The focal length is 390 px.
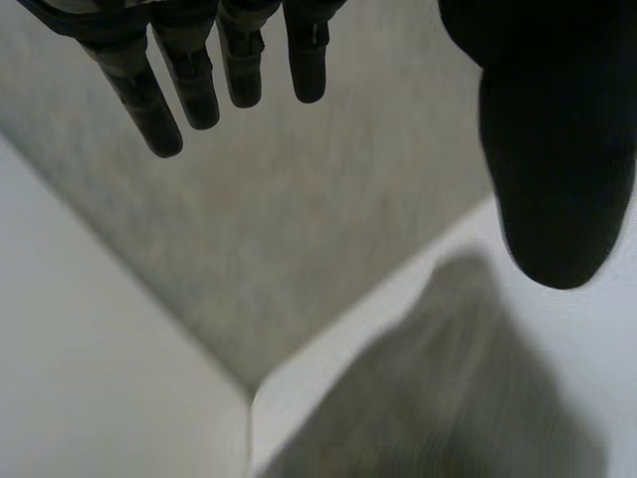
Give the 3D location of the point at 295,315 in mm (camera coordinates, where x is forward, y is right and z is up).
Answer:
(607, -38, -113)

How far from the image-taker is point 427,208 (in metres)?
0.615

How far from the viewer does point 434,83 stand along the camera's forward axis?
585 millimetres

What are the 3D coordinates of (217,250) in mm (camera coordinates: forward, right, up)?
(572, -149, -12)

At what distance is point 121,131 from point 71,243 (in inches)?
6.46

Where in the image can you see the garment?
[447, 399]

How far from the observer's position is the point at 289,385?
541 mm

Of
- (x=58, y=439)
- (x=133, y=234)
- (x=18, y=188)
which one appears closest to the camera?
(x=58, y=439)

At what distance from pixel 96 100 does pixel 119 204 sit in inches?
5.51

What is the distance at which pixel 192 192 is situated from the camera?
1.812 feet

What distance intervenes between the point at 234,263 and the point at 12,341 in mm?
306

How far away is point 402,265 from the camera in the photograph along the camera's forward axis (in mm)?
621

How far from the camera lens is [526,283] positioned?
0.387 meters

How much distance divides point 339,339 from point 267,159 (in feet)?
0.909

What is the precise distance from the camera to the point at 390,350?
0.413 meters

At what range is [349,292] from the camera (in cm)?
61.6

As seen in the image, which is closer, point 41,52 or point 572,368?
point 572,368

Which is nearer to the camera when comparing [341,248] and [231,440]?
[231,440]
